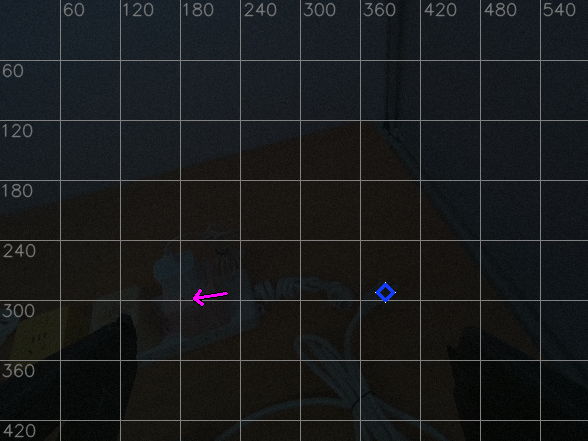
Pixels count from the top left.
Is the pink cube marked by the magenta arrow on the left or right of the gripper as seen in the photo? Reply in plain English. Pretty sure it's left.
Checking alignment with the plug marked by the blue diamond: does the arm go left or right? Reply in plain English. Looks like right.
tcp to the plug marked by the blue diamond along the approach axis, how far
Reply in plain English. It's 27.7 centimetres.
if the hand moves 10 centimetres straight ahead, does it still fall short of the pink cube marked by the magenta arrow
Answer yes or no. yes
